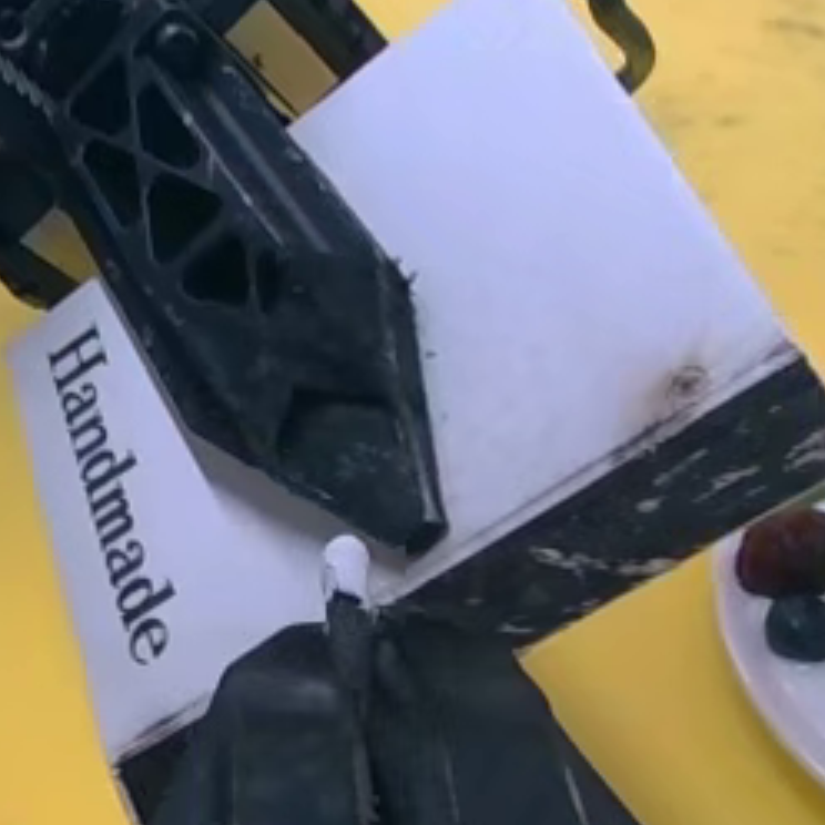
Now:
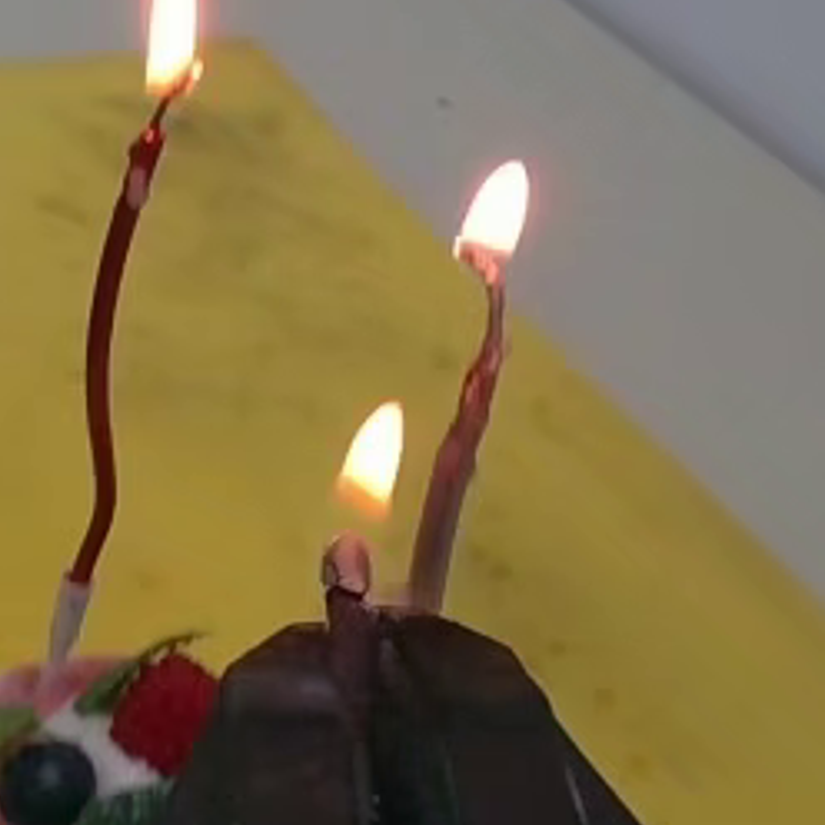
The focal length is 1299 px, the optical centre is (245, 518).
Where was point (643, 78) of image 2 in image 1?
out of view
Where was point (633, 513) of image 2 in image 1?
out of view
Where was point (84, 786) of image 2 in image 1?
out of view
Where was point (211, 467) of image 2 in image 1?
out of view
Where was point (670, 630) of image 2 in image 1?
out of view
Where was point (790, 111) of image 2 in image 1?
out of view
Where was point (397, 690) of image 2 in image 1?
on the gripper
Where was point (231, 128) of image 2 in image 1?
out of view
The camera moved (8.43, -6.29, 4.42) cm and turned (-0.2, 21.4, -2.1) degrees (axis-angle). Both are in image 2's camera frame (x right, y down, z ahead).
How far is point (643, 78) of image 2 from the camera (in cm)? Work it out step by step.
In image 1: out of view, so can't triangulate
Depth: about 68.2 cm
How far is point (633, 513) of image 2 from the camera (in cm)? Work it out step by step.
In image 1: out of view, so can't triangulate
Depth: about 39.1 cm
